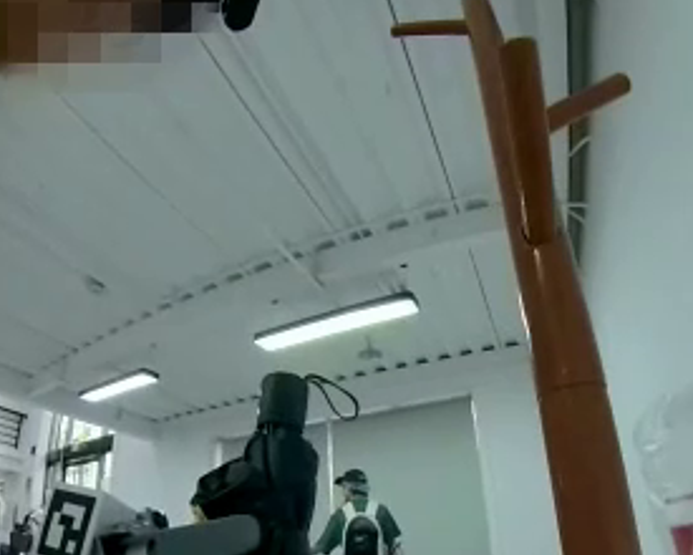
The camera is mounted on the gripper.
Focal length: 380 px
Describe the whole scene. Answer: The camera looks up towards a white ceiling with lit light fixtures, and a brown wooden stand with pegs rises on the right. A black piece of equipment with a looped cord stands near the bottom, beside a black and white square marker. Behind it, a person in a dark cap and a green top is near a large pale grey-green panel.
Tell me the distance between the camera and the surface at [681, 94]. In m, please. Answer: The depth is 0.67 meters.
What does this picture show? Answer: It shows an upward view of a white room with a brown wooden coat stand, black equipment and a person in a cap in the background.
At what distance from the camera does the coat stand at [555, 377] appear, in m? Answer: That's 0.14 meters.
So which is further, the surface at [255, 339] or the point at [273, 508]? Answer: I'd go with the surface at [255, 339].
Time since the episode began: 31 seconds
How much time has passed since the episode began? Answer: 31 seconds have passed.
